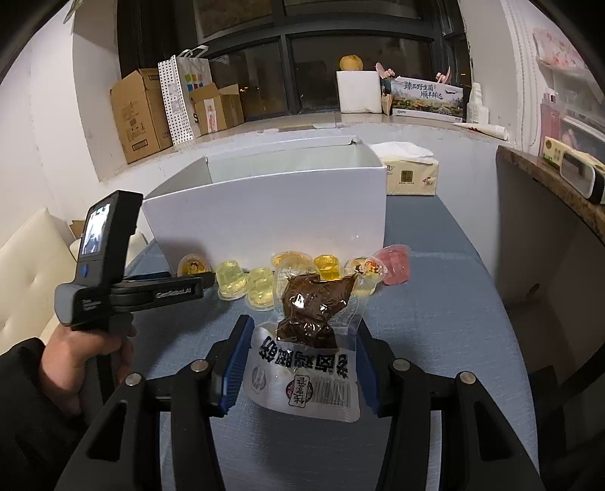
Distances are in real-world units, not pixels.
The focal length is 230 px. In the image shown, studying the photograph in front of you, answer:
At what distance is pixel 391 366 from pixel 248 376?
0.078m

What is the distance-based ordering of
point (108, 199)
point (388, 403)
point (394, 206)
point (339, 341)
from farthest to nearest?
point (394, 206) > point (108, 199) > point (339, 341) > point (388, 403)

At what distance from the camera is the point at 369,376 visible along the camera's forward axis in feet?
0.254

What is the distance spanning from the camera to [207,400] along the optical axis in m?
0.063

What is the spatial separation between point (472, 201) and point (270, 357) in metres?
0.693

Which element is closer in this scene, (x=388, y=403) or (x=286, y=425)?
(x=388, y=403)

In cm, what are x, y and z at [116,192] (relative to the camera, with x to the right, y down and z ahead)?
(-15.1, -5.7, 14.3)

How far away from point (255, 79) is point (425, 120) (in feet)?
2.543

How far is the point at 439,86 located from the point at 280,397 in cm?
97.0

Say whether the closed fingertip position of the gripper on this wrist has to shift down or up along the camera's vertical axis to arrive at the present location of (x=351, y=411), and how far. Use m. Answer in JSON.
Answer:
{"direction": "down", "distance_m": 0.041}

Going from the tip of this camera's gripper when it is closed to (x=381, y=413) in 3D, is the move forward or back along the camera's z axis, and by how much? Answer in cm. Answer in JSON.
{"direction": "back", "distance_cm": 6.8}

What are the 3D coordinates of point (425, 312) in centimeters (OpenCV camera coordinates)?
(12.8, 5.1, 20.4)

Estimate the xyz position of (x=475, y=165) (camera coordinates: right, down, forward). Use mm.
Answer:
(481, -260, 453)

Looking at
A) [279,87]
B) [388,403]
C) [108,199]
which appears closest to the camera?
[388,403]

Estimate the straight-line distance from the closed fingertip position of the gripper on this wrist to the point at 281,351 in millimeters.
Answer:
19

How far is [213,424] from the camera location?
144mm

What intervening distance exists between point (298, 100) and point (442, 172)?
2.422 feet

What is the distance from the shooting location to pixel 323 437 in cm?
13.2

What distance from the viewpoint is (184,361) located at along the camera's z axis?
0.192 metres

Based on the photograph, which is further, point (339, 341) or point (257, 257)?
point (257, 257)

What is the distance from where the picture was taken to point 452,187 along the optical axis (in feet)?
1.672

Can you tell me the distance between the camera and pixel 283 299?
0.449 ft

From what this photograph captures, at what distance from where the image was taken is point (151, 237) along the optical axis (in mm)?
775

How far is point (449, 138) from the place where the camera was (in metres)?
0.431

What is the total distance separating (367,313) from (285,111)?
103.8 centimetres

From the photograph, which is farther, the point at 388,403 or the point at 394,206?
the point at 394,206

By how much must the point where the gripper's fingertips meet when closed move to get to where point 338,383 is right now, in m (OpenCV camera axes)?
(0.021, 0.029, -0.018)
